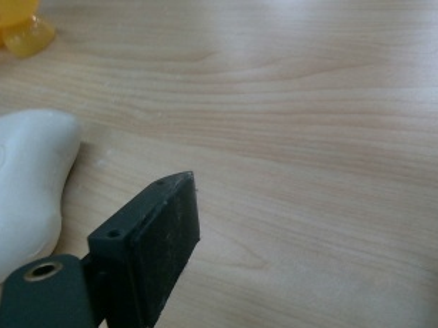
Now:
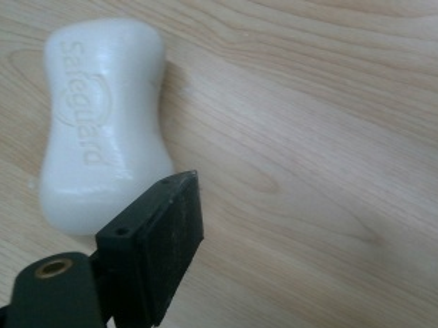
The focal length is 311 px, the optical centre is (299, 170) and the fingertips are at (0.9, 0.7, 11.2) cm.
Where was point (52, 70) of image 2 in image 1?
out of view
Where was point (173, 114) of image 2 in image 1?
[83, 182]
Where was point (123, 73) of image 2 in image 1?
[25, 142]
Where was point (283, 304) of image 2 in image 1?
out of view
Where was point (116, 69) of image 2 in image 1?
[19, 139]
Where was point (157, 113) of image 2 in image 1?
[62, 178]
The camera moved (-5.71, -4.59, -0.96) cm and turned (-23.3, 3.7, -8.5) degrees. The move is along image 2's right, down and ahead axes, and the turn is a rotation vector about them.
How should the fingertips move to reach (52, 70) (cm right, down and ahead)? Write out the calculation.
Same point in image 1: out of view, so can't triangulate
Depth ~ 12.3 cm
Right of the camera = (x - centre x) * depth / focal length = (52 - 299) * 12.3 / 311 = -9.8 cm
Down from the camera = (y - centre y) * depth / focal length = (70 - 170) * 12.3 / 311 = -4.0 cm
Offset = (right, down, depth) - fingertips = (-9.8, -4.0, 12.3) - (0.9, 0.7, 11.2) = (-10.7, -4.7, 1.1) cm
Between the fingers? no
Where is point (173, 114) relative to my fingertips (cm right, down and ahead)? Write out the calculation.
Same point in image 1: (83, 182)
Lens distortion: small
Corrected for the turn = (83, 182) rotated by (23.3, -3.7, 8.5) degrees = (39, 7)
Shift in x = 39 - 173 = -134 px
Pixels from centre = 39 - 299 = -260 px
Depth = (focal length * move right - pixels from centre * move ahead) / shift = (311 * (-5.71) - (-260) * (-0.96)) / (-134) = (-1775.81 - 249.6) / (-134) = -2025.41 / (-134) = 15.1 cm
Right of the camera = (x - centre x) * depth / focal length = (173 - 299) * 15.1 / 311 = -6.1 cm
Down from the camera = (y - centre y) * depth / focal length = (114 - 170) * 15.1 / 311 = -2.7 cm
Offset = (right, down, depth) - fingertips = (-6.1, -2.7, 15.1) - (0.9, 0.7, 11.2) = (-7.0, -3.4, 3.9) cm
Between the fingers? no
